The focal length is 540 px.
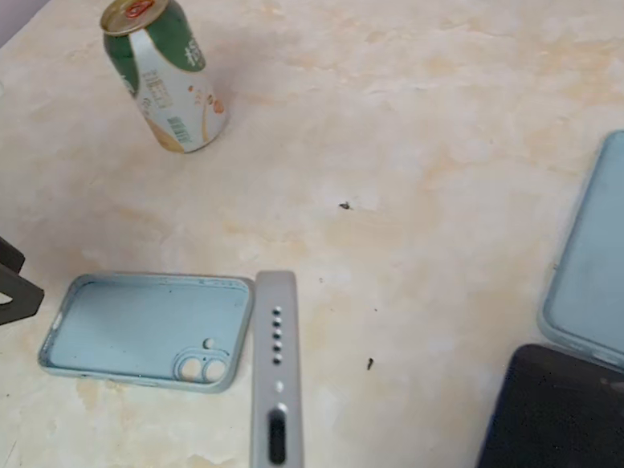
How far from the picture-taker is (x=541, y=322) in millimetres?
308

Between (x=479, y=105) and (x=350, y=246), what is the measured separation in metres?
0.15

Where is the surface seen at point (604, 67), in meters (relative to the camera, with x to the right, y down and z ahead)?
(0.211, -0.112, 0.409)

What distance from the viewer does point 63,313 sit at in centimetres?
39.3

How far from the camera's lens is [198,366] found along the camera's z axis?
34.4 cm

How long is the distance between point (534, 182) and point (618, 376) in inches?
5.22

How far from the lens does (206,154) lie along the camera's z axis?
1.509 ft

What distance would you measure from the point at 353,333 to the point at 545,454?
11.8 cm

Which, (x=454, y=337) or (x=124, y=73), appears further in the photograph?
(x=124, y=73)

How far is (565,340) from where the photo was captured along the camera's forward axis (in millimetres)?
298

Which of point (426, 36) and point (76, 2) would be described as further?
point (76, 2)

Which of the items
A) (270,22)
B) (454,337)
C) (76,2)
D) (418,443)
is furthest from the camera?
(76,2)

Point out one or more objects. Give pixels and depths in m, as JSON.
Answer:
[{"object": "phone", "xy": [274, 385], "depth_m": 0.086}]

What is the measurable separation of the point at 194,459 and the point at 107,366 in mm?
96

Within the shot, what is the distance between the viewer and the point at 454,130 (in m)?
0.41

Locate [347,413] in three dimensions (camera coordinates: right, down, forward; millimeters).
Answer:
(19, 95, 305)

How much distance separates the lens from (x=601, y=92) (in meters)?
0.40

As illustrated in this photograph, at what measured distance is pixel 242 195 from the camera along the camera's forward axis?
0.42 m
